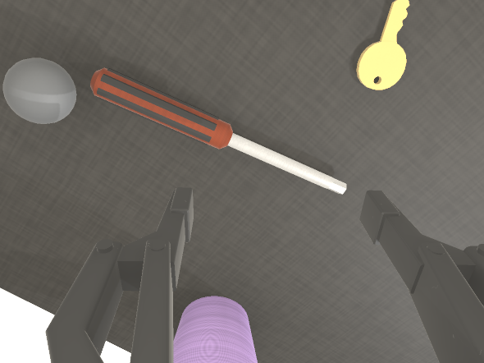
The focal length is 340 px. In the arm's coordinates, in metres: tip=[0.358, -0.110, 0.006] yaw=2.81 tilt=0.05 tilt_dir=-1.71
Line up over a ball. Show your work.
Ball: pixel (39, 90)
Spot straight below the gripper: (264, 152)
Offset right in the image ≈ -0.107 m
Offset up in the image ≈ 0.034 m
Image right, in the arm's axes = (cos(yaw), sin(yaw)) = (cos(2.81), sin(2.81)) = (-0.946, 0.326)
Image up, in the arm's axes = (-sin(yaw), cos(yaw)) = (-0.326, -0.946)
Move = offset right × image right + offset up × image up = -0.107 × (-0.946, 0.326) + 0.034 × (-0.326, -0.946) = (0.090, -0.067) m
Target = tip + move = (0.358, -0.110) + (0.090, -0.067) = (0.448, -0.177) m
Length of the move = √(0.090² + (-0.067)²) = 0.112 m
Lined up before the move (within 0.02 m)? 0.112 ≥ 0.02, so no
